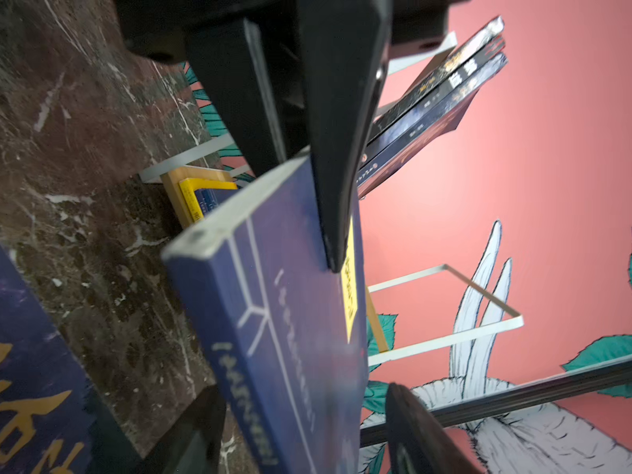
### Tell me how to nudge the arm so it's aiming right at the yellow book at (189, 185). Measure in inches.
5in to the left / 0in up

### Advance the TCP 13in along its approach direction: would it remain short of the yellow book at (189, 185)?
Nope

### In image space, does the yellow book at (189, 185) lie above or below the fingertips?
Above

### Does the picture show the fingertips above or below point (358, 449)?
Above

